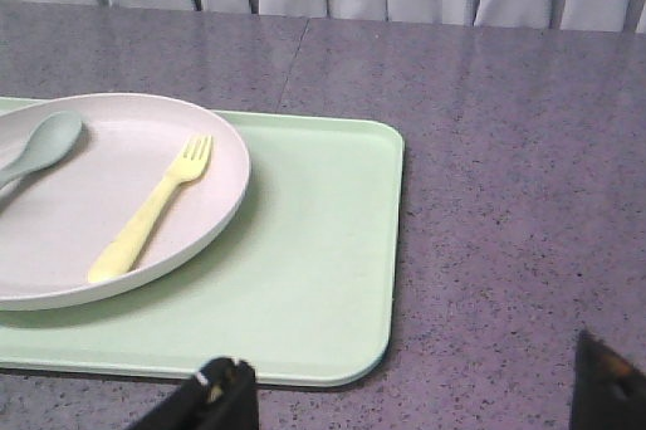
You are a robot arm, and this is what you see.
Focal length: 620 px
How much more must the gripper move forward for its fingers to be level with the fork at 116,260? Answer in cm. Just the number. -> 25.6
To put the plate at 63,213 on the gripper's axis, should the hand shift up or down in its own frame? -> down
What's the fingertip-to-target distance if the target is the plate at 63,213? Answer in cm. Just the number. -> 39.2
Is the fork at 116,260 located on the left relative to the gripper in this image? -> Yep.
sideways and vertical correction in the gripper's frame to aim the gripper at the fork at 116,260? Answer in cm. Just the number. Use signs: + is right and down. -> (-18.0, 8.5)
